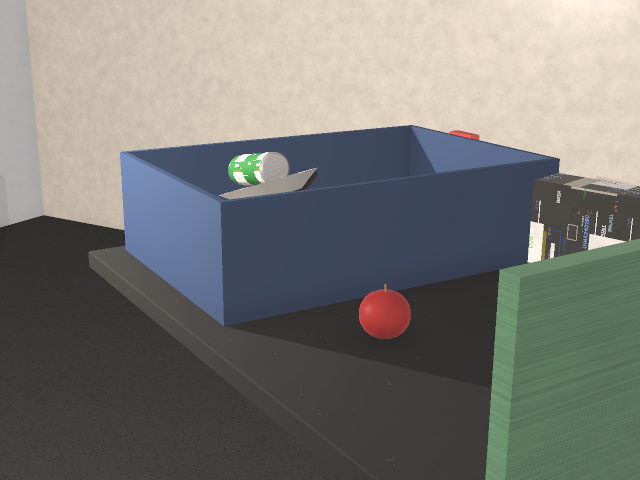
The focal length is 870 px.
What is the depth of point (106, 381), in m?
3.12
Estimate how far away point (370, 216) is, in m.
1.24
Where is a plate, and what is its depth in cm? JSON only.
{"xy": [273, 186], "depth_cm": 132.6}
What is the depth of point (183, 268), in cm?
126.1
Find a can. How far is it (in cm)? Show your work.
Pixel: (258, 168)
Edges: (257, 153), (259, 183)
Span in pixels = sqrt((259 - 257)^2 + (183 - 153)^2) = 30 px
Physical span ≈ 4.9 cm
Distance = focal length * physical span / span in pixels = 870 * 4.9 / 30 = 142.1 cm
